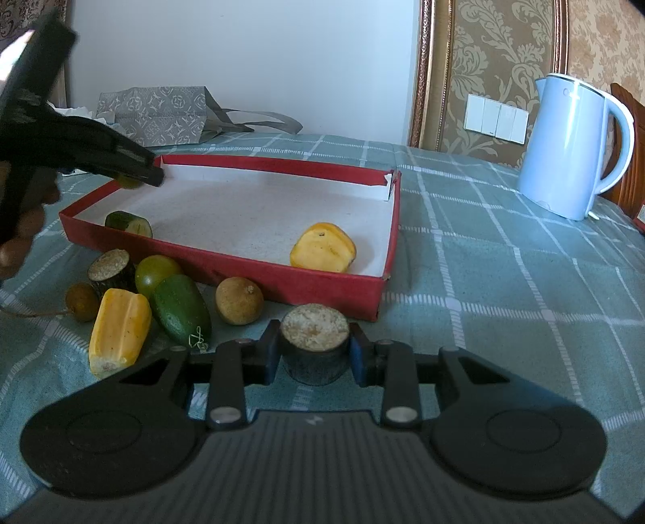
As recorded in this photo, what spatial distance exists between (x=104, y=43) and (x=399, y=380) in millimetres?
1255

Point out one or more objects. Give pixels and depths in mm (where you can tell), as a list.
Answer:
- green avocado-like fruit (182, 310): 152 mm
- blue kettle (577, 149)
- tray (226, 264): 183 mm
- dark sugarcane stub (315, 347): 118 mm
- green round fruit (155, 272): 169 mm

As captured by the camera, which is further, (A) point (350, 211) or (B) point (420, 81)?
(B) point (420, 81)

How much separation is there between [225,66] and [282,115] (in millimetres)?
324

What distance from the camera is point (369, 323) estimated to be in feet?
0.61

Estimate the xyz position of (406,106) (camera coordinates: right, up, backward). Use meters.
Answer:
(0.237, 0.385, -0.680)

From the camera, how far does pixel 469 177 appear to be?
45.1 centimetres

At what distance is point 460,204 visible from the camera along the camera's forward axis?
0.35m

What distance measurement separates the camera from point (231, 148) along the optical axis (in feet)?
1.64

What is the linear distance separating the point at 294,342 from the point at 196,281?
0.367ft

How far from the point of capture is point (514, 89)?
526mm

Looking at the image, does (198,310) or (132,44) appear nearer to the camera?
(198,310)

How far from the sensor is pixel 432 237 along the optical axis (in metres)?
0.28

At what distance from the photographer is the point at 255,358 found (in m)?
0.09

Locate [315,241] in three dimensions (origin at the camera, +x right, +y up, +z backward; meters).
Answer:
(0.001, 0.010, -0.214)

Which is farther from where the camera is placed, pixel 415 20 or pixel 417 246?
pixel 415 20

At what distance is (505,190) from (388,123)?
40.8 cm

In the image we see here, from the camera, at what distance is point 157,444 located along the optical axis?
0.140 feet
